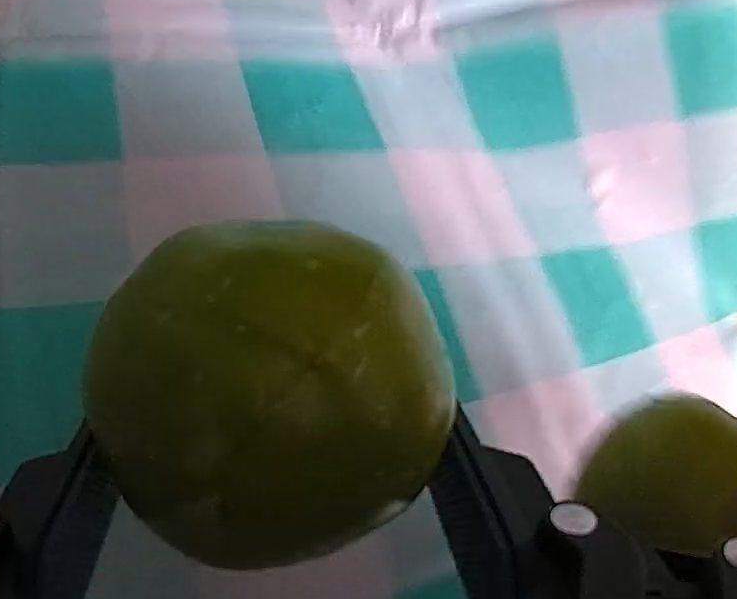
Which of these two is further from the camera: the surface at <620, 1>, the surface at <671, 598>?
surface at <620, 1>
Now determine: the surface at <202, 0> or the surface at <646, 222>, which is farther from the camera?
surface at <646, 222>
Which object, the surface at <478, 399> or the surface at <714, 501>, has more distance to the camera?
surface at <478, 399>
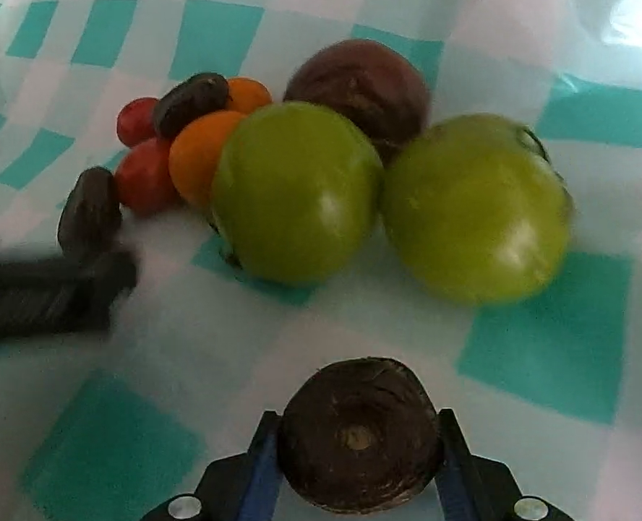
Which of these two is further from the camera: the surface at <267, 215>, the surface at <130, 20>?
surface at <130, 20>
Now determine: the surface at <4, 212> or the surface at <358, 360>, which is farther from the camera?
surface at <4, 212>
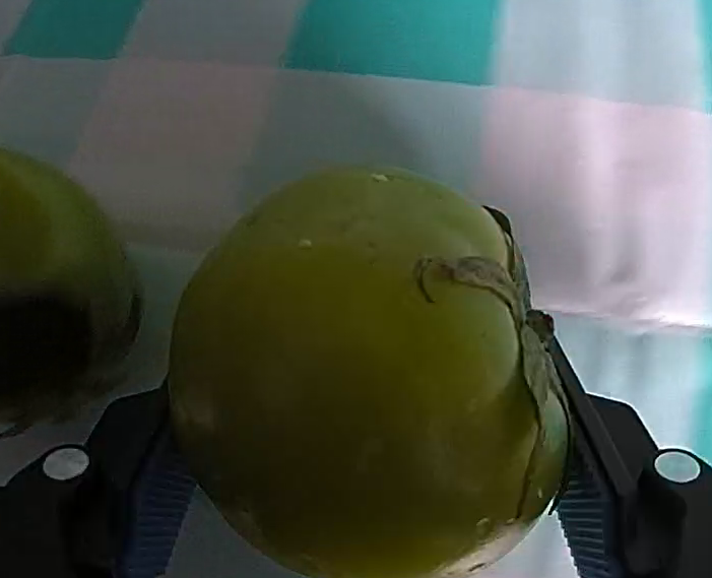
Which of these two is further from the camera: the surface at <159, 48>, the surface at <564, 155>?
surface at <159, 48>
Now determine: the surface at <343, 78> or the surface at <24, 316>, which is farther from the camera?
surface at <343, 78>
